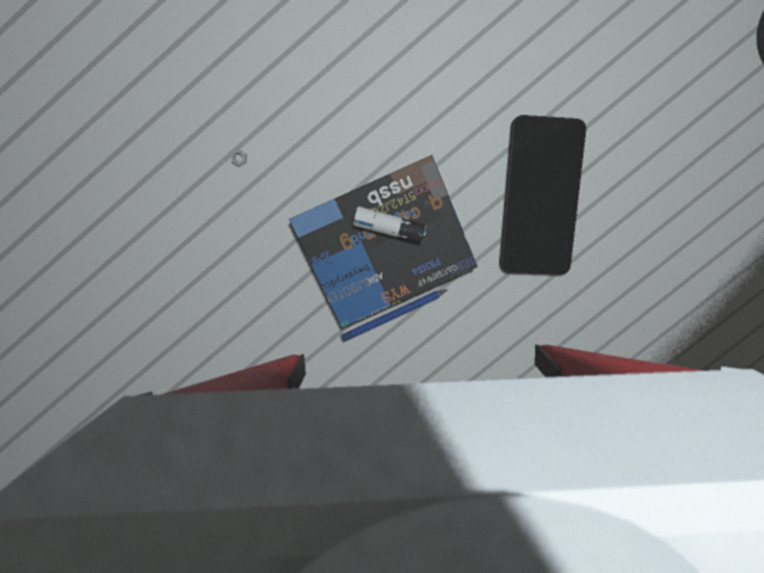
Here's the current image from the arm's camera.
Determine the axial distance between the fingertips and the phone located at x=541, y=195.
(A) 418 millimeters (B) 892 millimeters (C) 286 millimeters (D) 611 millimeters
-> C
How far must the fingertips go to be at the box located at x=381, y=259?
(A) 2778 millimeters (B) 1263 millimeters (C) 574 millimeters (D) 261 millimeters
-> D
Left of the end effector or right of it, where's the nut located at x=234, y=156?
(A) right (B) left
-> B
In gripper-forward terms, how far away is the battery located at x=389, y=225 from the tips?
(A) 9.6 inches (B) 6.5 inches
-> A
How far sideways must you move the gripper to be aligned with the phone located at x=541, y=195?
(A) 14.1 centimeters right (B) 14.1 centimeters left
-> A
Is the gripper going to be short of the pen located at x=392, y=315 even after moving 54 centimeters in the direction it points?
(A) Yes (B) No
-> B
